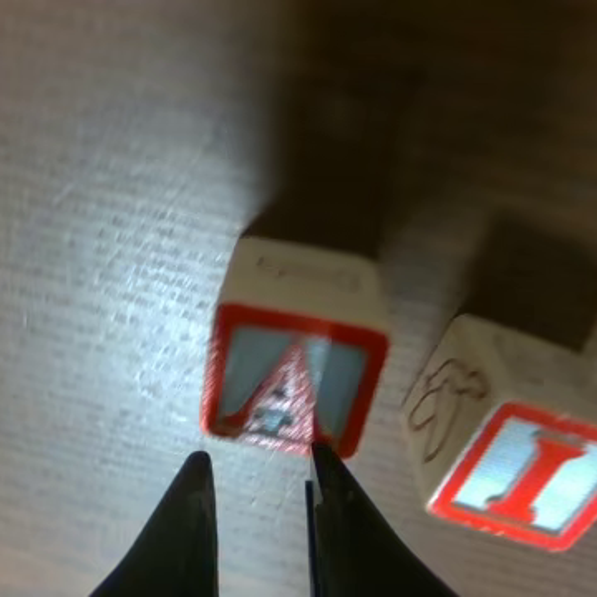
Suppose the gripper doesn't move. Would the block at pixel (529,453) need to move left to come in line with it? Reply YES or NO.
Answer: YES
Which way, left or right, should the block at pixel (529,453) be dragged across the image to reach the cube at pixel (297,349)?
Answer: left
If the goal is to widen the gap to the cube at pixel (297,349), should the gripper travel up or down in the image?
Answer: down
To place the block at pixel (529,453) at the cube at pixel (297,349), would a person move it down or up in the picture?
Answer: up
